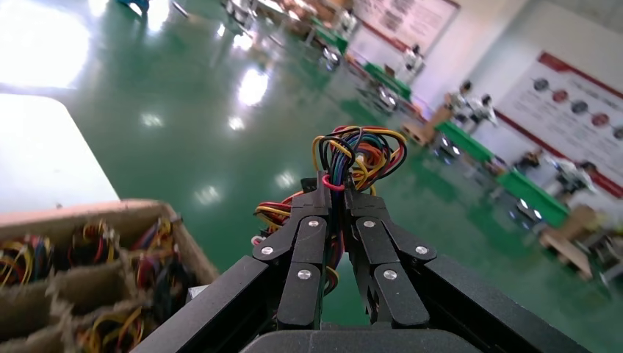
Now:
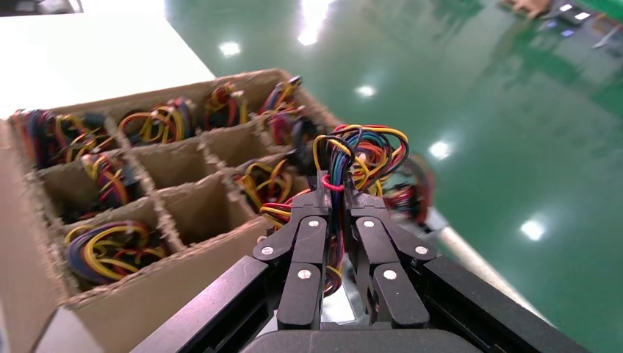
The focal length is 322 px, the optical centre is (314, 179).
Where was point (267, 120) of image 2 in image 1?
[136, 260]
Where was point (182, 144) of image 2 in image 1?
[25, 291]
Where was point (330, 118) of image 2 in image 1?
[203, 261]
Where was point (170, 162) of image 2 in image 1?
[4, 312]
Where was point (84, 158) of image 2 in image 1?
out of view
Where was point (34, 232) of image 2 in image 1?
out of view
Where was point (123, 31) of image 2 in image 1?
[13, 121]
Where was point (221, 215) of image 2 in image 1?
out of view
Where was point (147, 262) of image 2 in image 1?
out of view
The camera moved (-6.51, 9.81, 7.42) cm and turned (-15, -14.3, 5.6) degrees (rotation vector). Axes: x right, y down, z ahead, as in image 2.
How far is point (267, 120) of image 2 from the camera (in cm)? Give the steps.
Same point in image 1: (136, 260)
Lens distortion: small
Corrected for the turn = (136, 260) rotated by (15, 14.3, -5.6) degrees = (238, 182)
Shift in y = 182 - 120 = 62 px
Pixels from centre = 182 - 179 = 3 px
Depth = (focal length * move down - pixels from centre * move ahead) / shift = (322 * 9.81 - 3 * 7.42) / 62 = (3158.82 - 22.26) / 62 = 3136.56 / 62 = 50.6 cm
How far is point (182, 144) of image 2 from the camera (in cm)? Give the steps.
Same point in image 1: (25, 291)
Lens distortion: small
Corrected for the turn = (25, 291) rotated by (15, 14.3, -5.6) degrees = (162, 211)
Shift in y = 211 - 144 = 67 px
Pixels from centre = 211 - 179 = 32 px
Depth = (focal length * move down - pixels from centre * move ahead) / shift = (322 * 9.81 - 32 * 7.42) / 67 = (3158.82 - 237.44) / 67 = 2921.38 / 67 = 43.6 cm
